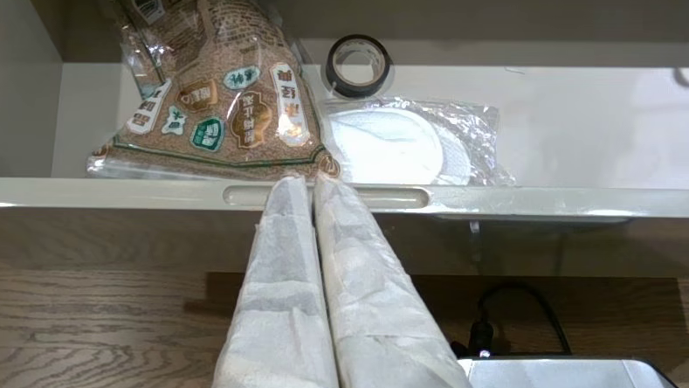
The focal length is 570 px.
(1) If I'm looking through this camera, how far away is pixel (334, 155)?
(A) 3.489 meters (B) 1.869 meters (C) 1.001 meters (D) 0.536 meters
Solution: D
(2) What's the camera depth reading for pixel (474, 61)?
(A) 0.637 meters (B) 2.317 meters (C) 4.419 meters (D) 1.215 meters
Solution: A
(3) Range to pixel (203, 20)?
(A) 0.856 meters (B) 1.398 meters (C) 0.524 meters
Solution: C
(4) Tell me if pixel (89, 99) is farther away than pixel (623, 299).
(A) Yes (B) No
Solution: B
